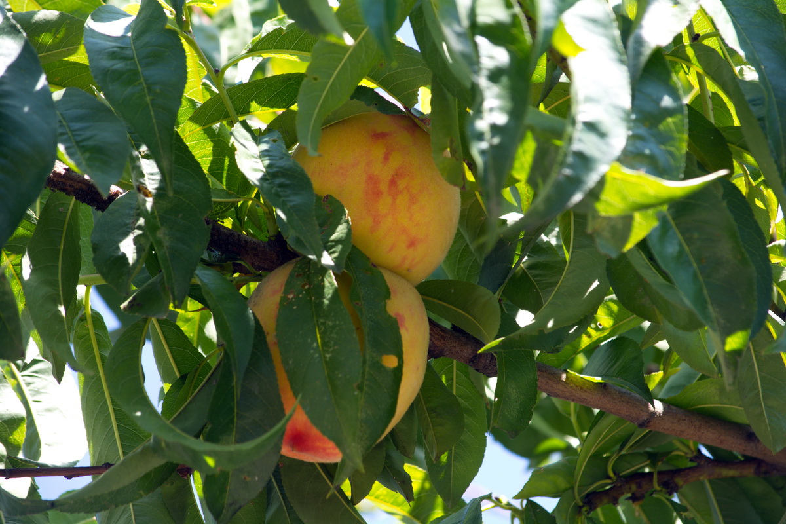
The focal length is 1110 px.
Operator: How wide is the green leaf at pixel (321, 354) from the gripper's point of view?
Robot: 2.9 centimeters
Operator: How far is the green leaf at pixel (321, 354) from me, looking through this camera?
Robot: 40.3 centimeters
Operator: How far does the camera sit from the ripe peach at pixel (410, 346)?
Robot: 44.8 centimeters
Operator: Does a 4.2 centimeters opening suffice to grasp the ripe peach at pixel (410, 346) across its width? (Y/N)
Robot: N
